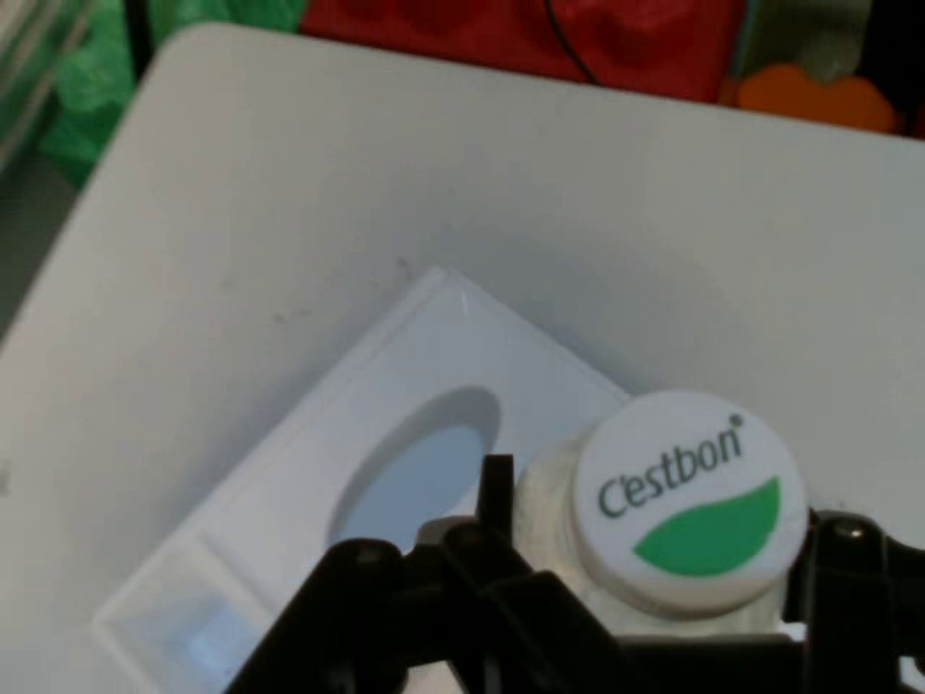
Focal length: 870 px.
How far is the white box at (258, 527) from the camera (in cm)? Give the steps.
Physical size ~ 19.9 cm
Opposite edges: (102, 639), (537, 330)
Size in the image = sqrt((537 - 102)**2 + (639 - 330)**2) = 534 px
Distance = focal length * physical size / size in the image = 870 * 19.9 / 534 = 32.4 cm
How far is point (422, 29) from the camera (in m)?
0.800
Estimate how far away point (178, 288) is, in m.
0.474
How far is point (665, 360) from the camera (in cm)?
42.0
